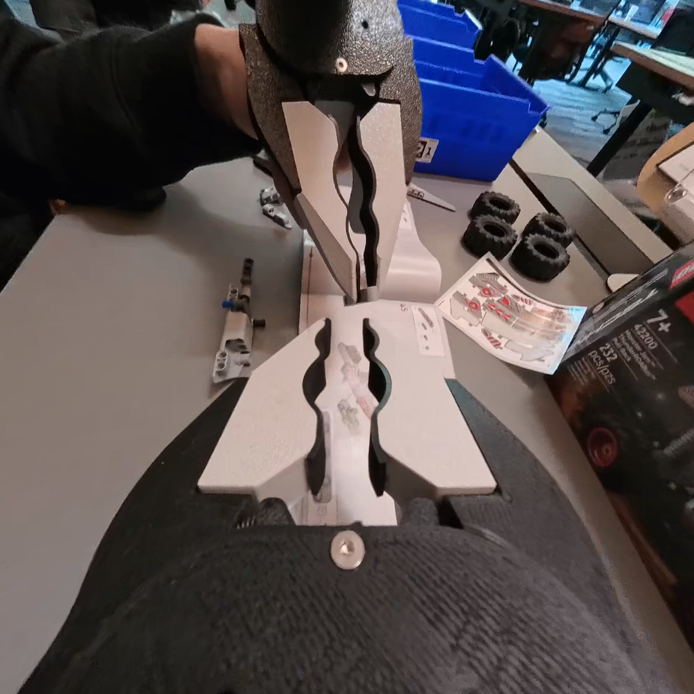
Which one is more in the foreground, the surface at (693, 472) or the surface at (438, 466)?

The surface at (438, 466)

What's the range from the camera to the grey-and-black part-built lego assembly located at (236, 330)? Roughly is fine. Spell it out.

Twenty centimetres

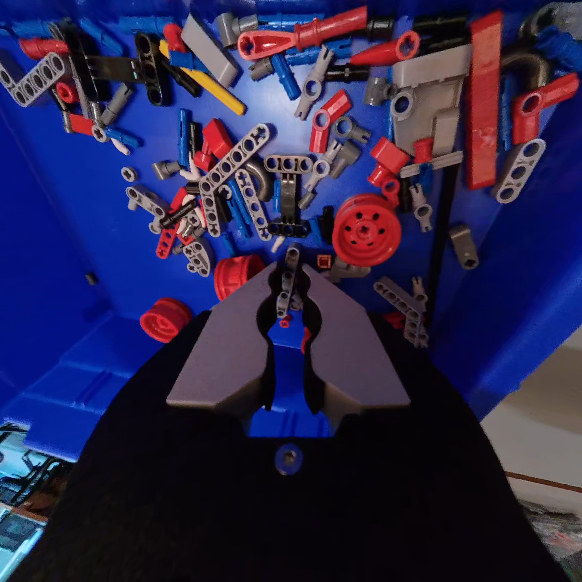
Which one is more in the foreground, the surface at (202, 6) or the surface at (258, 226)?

The surface at (202, 6)

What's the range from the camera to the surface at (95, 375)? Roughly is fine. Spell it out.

Eighteen centimetres

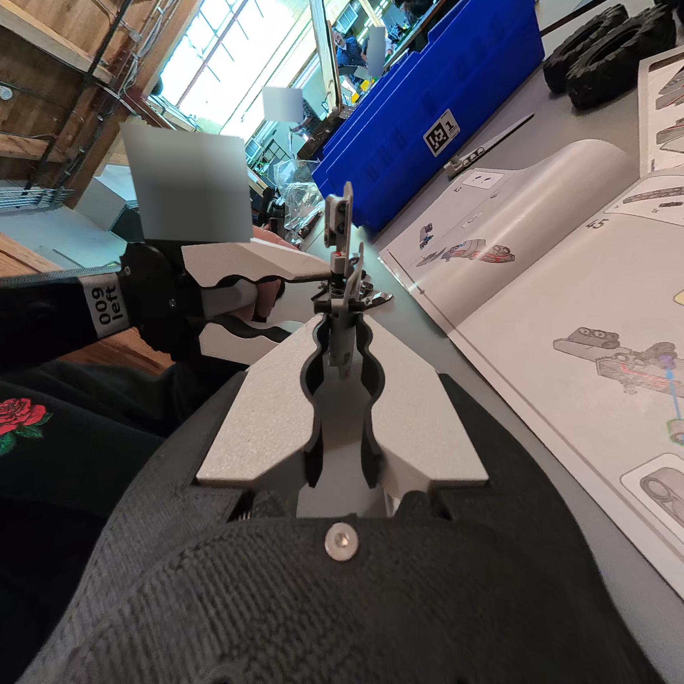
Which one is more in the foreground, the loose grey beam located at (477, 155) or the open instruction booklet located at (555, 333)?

The open instruction booklet

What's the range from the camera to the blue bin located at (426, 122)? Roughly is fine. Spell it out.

Thirty-four centimetres

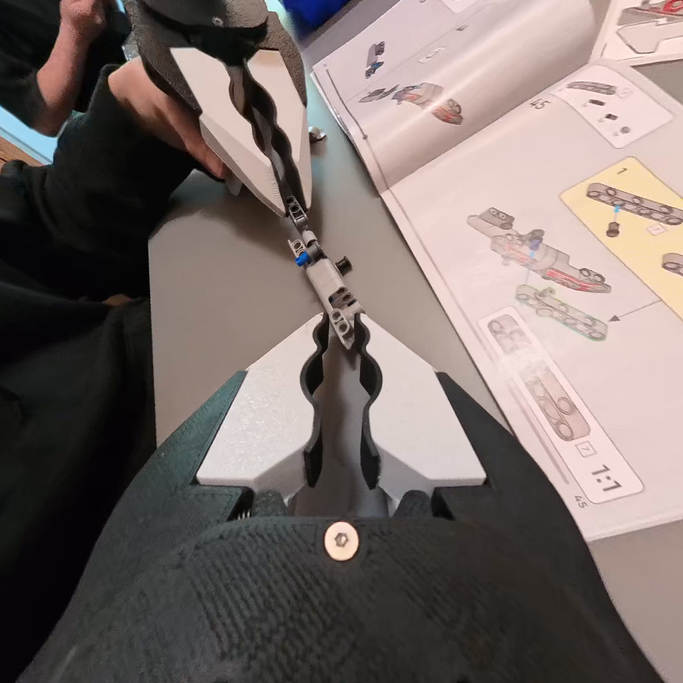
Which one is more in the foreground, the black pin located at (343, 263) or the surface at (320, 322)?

The surface at (320, 322)

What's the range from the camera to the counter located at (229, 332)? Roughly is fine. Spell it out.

Twenty-one centimetres

